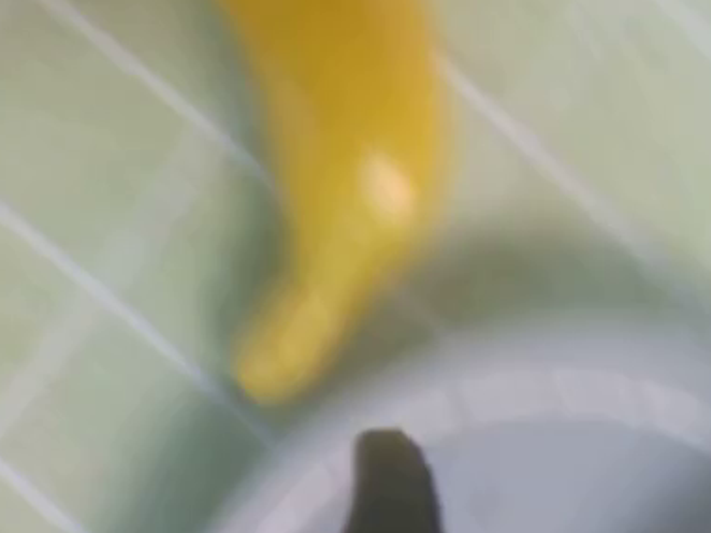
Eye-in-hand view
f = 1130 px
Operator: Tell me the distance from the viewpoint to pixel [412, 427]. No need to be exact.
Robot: It's 0.24 m away.
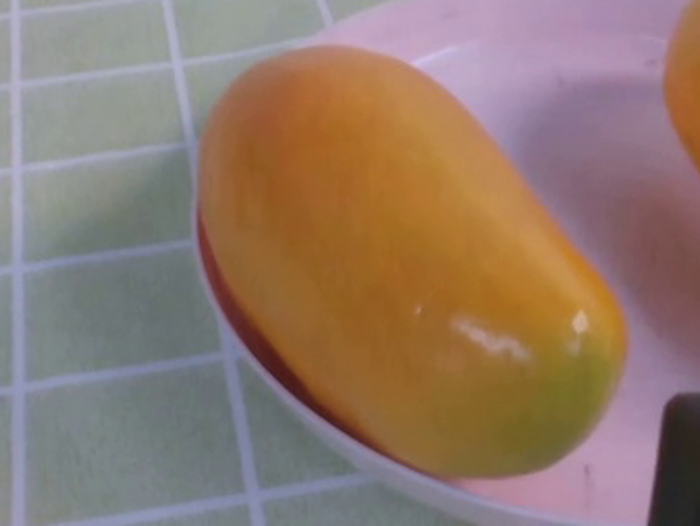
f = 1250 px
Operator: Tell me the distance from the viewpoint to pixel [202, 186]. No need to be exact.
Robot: It's 0.27 m away.
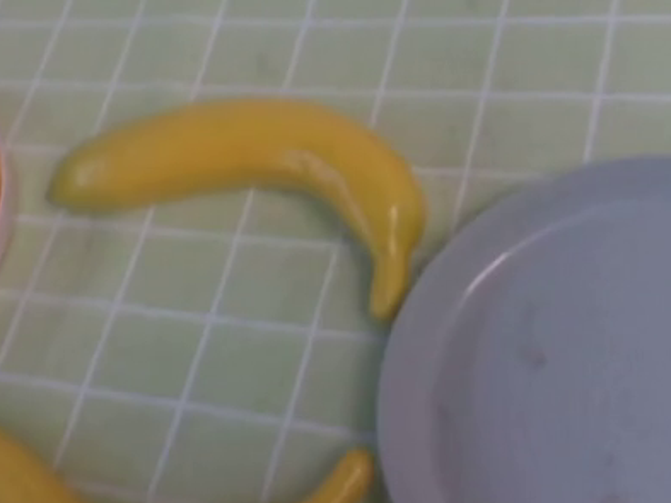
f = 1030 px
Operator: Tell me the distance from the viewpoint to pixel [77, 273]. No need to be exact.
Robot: It's 0.47 m away.
